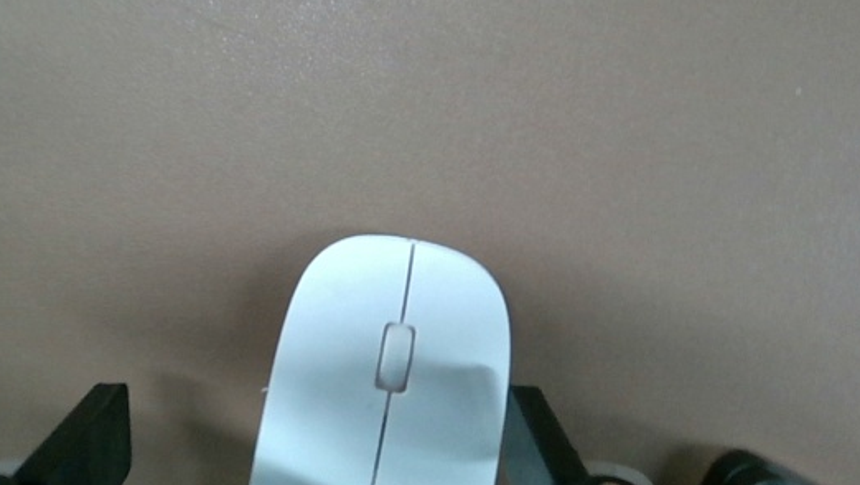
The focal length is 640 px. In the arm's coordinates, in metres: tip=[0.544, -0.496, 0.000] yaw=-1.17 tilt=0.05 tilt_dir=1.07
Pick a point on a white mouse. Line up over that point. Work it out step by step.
White mouse: pixel (389, 401)
Where the gripper would land: (319, 400)
Offset right in the image ≈ 0.018 m
Offset up in the image ≈ 0.004 m
Image right, in the arm's axes = (cos(yaw), sin(yaw)) = (cos(-1.17), sin(-1.17)) = (0.390, -0.921)
Image up, in the arm's axes = (-sin(yaw), cos(yaw)) = (0.921, 0.390)
Move = offset right · image right + offset up · image up = 0.018 · (0.390, -0.921) + 0.004 · (0.921, 0.390) = (0.011, -0.015) m
New position = tip + move = (0.544, -0.496) + (0.011, -0.015) = (0.555, -0.511) m
Distance to move = √(0.011² + (-0.015)²) = 0.019 m
Already lined up (within 0.02 m)? 0.019 < 0.02, so yes
